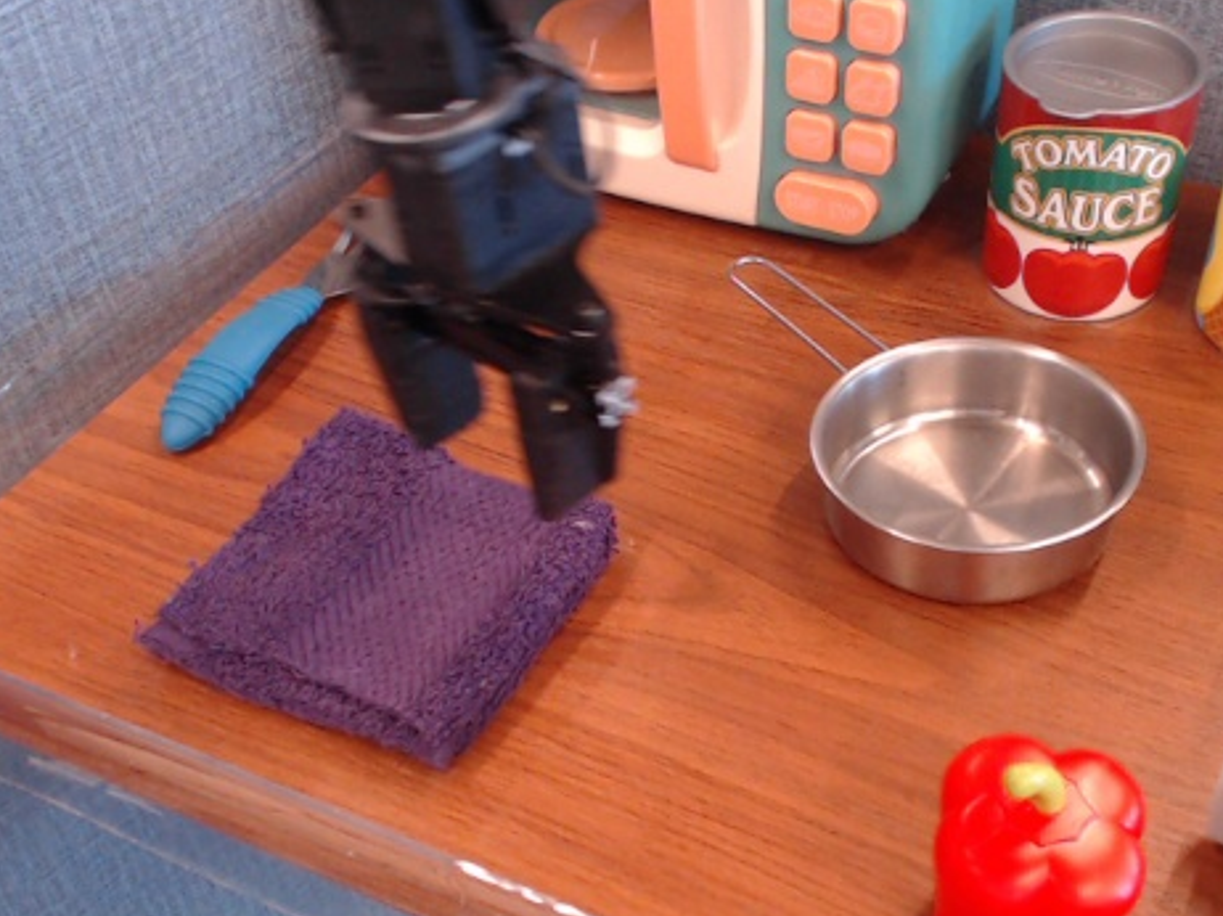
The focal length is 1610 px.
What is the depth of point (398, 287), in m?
0.438
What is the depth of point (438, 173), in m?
0.378
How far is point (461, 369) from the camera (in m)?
0.464
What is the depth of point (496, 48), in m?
0.387
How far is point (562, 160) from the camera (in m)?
0.403
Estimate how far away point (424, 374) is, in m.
0.454
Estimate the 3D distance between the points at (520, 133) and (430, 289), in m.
0.046
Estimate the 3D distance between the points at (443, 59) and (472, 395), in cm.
12.5
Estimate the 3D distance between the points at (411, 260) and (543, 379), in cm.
5.1
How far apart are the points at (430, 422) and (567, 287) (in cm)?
8.6
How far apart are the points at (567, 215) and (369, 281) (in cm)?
6.1
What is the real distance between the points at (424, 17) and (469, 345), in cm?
9.3
